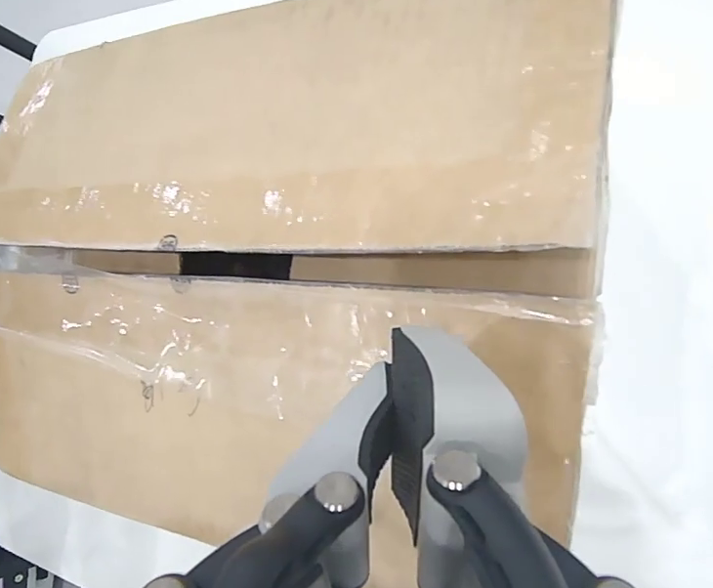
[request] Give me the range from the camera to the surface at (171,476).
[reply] Estimated at 8.4 inches.
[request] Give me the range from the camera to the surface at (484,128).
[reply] Estimated at 6.0 inches.
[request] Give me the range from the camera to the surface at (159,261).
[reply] Estimated at 8.8 inches.
